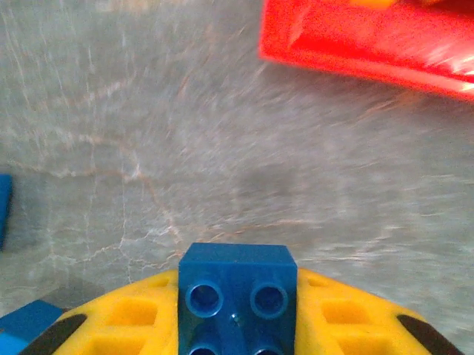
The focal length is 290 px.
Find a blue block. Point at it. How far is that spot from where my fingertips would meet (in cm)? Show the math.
Where the fingertips would meet: pixel (241, 283), depth: about 9.3 cm
Blue block: pixel (238, 296), depth: about 7.3 cm
Ahead = object depth - fingertip depth = 7.3 - 9.3 = -2.0 cm
Right of the fingertips: about -0.1 cm
Down from the fingertips: about -0.5 cm
Distance = sqrt(ahead^2 + right^2 + down^2) = sqrt((-2.0)^2 + (-0.1)^2 + (-0.5)^2) = 2.1 cm
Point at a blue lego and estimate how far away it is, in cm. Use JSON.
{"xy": [20, 327], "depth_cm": 14.1}
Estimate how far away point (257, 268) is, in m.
0.07
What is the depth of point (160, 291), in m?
0.07
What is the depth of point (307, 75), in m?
0.16
